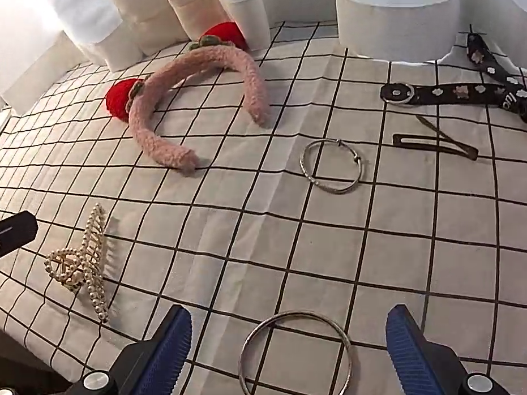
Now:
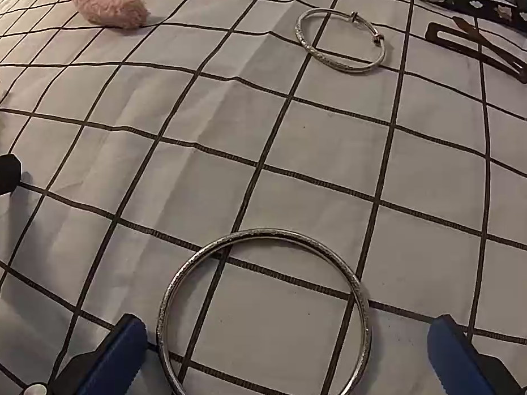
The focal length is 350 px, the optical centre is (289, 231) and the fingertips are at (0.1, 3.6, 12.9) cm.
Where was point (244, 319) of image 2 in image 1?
[285, 357]
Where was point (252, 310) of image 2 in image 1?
[289, 353]
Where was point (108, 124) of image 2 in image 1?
[192, 250]
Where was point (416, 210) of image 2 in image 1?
[381, 284]
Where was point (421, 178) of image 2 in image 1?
[385, 261]
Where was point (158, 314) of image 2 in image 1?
[238, 359]
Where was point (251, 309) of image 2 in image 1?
[289, 352]
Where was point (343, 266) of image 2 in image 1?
[336, 327]
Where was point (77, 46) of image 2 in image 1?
[152, 185]
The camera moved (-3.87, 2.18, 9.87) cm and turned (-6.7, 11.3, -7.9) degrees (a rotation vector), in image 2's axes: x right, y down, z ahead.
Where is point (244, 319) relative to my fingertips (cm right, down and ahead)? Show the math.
Match in image 1: (285, 357)
Lens distortion: small
With the camera's turn undone = (285, 357) rotated by (6.7, -11.3, 7.9) degrees = (202, 309)
Disparity in x = 202 − 244 = -42 px
Pixels from centre = 202 − 289 = -87 px
Depth = (focal length × move right − pixels from centre × move ahead) / disparity = (350 × (-3.87) − (-87) × 9.87) / (-42) = (-1354.5 − (-858.69)) / (-42) = -495.81 / (-42) = 11.8 cm
Right of the camera = (x − centre x) × depth / focal length = (244 − 289) × 11.8 / 350 = -1.5 cm
Down from the camera = (y − centre y) × depth / focal length = (319 − 231) × 11.8 / 350 = 3.0 cm
Offset = (right, down, depth) − fingertips = (-1.5, 3.0, 11.8) − (0.1, 3.6, 12.9) = (-1.6, -0.6, -1.1) cm
Between the fingers? yes
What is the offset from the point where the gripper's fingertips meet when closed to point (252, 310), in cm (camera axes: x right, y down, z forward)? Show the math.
Match in image 1: (289, 353)
Lens distortion: small
With the camera's turn undone = (289, 353) rotated by (6.7, -11.3, 7.9) degrees = (206, 305)
Disparity in x = 206 − 252 = -46 px
Pixels from centre = 206 − 289 = -83 px
Depth = (focal length × move right − pixels from centre × move ahead) / disparity = (350 × (-3.87) − (-83) × 9.87) / (-46) = (-1354.5 − (-819.21)) / (-46) = -535.29 / (-46) = 11.6 cm
Right of the camera = (x − centre x) × depth / focal length = (252 − 289) × 11.6 / 350 = -1.2 cm
Down from the camera = (y − centre y) × depth / focal length = (310 − 231) × 11.6 / 350 = 2.6 cm
Offset = (right, down, depth) − fingertips = (-1.2, 2.6, 11.6) − (0.1, 3.6, 12.9) = (-1.3, -1.0, -1.3) cm
Between the fingers? maybe
